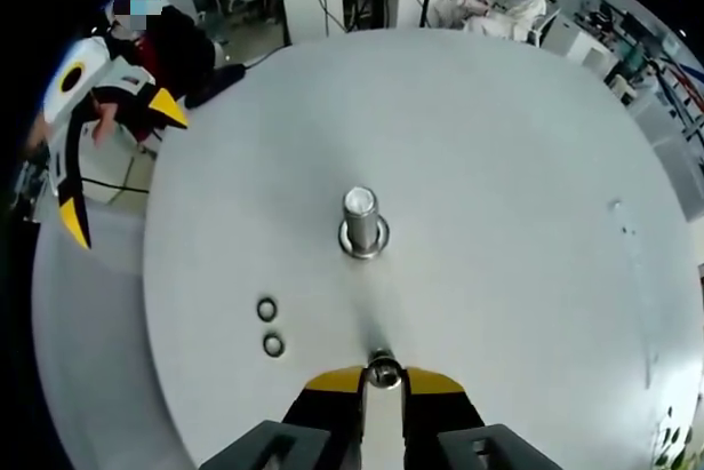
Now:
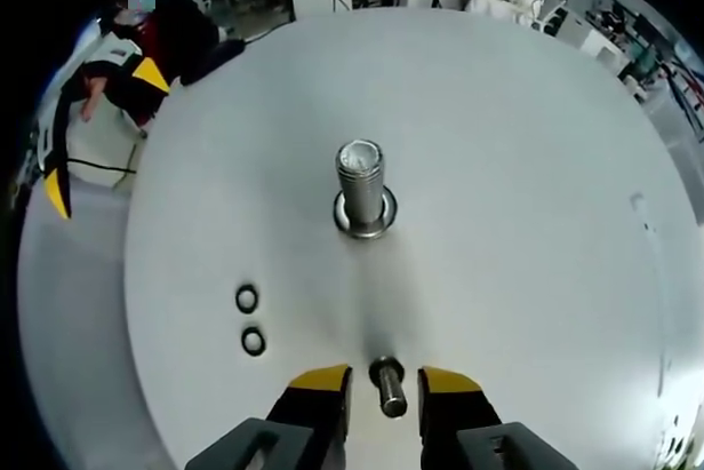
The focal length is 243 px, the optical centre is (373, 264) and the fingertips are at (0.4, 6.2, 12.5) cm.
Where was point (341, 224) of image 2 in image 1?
[344, 246]
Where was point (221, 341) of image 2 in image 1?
[243, 346]
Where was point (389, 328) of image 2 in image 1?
[388, 334]
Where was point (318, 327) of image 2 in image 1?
[330, 333]
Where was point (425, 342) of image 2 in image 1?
[418, 346]
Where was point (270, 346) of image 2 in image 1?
[288, 348]
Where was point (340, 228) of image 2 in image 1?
[343, 249]
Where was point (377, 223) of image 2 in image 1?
[374, 246]
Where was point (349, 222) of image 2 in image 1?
[351, 245]
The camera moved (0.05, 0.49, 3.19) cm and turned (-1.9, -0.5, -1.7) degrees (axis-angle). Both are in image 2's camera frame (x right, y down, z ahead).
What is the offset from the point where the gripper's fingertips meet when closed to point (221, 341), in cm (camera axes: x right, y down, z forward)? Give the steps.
Same point in image 1: (243, 346)
Lens distortion: too large to triangulate
Estimated depth ≈ 13.6 cm
Right of the camera ≈ -10.4 cm
Down from the camera ≈ 5.2 cm
From the fingertips = (right, down, depth) - fingertips = (-10.4, 5.2, 13.6) - (0.4, 6.2, 12.5) = (-10.8, -1.0, 1.1) cm
Is that point where the fingertips would close? no
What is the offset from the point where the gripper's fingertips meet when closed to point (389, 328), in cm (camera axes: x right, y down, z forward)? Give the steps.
Same point in image 1: (388, 334)
Lens distortion: small
Without the rotation = (388, 334) rotated by (1.9, 0.5, 1.7) degrees = (388, 326)
Shift in y = 326 - 328 = -2 px, too small to triangulate
Estimated depth ≈ 13.9 cm
Right of the camera = (x - centre x) × depth / focal length = (389 - 373) × 13.9 / 243 = 0.9 cm
Down from the camera = (y - centre y) × depth / focal length = (328 - 264) × 13.9 / 243 = 3.7 cm
From the fingertips = (right, down, depth) - fingertips = (0.9, 3.7, 13.9) - (0.4, 6.2, 12.5) = (0.5, -2.5, 1.4) cm
Is that point where the fingertips would close? no
